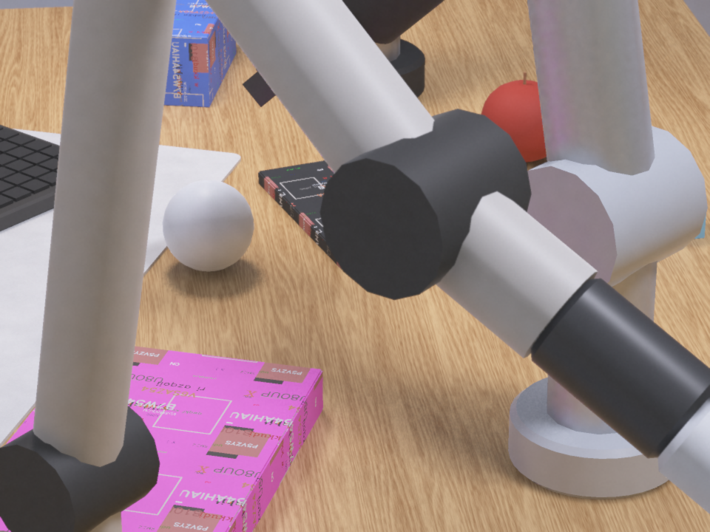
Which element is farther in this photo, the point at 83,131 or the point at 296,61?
the point at 83,131

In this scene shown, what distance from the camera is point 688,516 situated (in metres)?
1.41

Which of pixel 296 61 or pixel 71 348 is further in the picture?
pixel 71 348

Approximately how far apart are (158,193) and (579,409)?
0.53m

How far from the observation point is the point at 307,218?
1776mm

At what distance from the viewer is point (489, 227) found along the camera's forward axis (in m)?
0.91

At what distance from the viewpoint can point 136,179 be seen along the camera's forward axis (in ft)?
3.51

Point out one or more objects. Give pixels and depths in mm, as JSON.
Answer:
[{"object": "ball", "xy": [208, 225], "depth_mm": 1676}]

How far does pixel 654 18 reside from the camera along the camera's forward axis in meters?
2.21

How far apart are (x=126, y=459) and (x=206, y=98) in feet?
2.86

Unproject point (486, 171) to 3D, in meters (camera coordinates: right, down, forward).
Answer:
(0.052, -0.037, 0.923)

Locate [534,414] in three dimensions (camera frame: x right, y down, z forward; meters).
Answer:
(0.111, 0.092, 1.452)

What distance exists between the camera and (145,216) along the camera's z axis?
42.88 inches

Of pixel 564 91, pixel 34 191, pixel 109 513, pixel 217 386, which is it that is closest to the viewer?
pixel 109 513

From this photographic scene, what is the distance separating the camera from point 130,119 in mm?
1049

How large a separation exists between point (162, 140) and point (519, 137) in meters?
0.30

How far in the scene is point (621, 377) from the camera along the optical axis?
90.0cm

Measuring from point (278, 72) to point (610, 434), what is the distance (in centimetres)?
54.9
